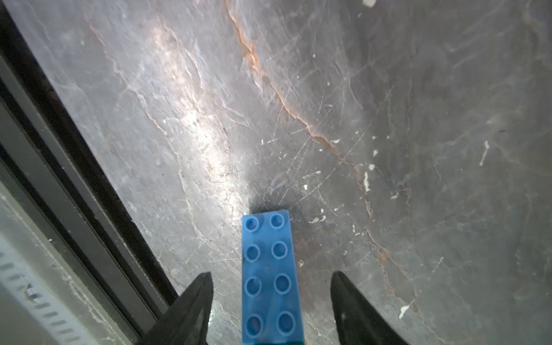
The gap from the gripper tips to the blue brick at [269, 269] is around 0.5 inches.
